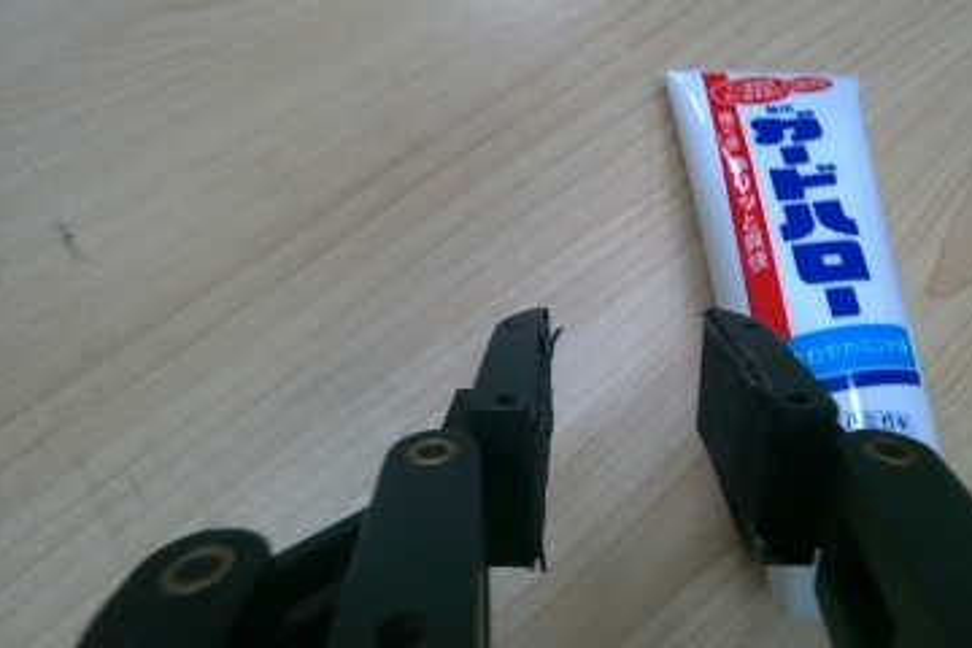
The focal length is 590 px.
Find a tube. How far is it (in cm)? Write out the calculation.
Position in the image: (805, 255)
Edges: (713, 281), (887, 241)
Size in the image = sqrt((887 - 713)^2 + (281 - 241)^2) = 179 px
Physical size ≈ 4.3 cm
Depth = focal length * physical size / size in the image = 590 * 4.3 / 179 = 14.2 cm
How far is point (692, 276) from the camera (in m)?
0.166
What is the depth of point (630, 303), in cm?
16.3
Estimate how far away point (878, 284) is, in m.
0.133
